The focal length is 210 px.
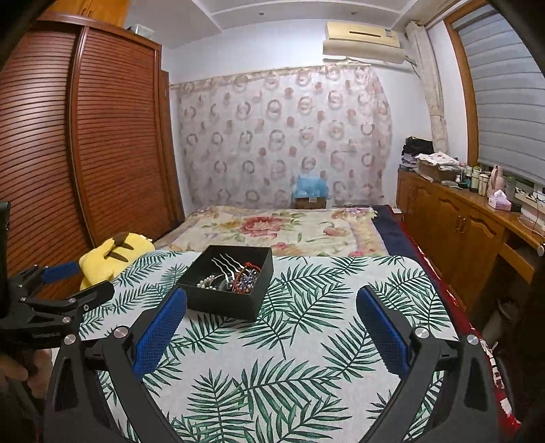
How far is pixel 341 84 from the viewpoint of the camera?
1662 mm

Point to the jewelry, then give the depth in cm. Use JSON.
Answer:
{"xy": [239, 279], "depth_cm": 33.6}

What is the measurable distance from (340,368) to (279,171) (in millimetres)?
2088

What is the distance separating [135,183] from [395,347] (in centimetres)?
132.0

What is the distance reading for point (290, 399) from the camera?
0.173 m

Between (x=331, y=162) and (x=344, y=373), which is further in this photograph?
(x=331, y=162)

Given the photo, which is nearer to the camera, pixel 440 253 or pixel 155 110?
pixel 155 110

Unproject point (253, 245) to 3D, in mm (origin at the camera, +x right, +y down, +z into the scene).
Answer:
(-91, 81, 1092)

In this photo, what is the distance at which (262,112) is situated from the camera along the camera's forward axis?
191.3cm

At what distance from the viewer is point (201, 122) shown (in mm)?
2013

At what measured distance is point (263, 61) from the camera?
1.688 m

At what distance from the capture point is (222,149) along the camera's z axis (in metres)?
2.108

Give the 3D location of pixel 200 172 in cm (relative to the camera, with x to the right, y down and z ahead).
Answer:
(-81.6, -65.1, 224.6)

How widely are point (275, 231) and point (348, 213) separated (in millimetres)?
547

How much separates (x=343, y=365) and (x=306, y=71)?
2313 mm

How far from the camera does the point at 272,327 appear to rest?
0.278m

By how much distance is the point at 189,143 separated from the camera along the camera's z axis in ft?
6.959

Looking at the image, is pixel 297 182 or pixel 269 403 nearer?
pixel 269 403

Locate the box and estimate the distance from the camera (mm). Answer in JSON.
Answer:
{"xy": [231, 300], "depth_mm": 278}
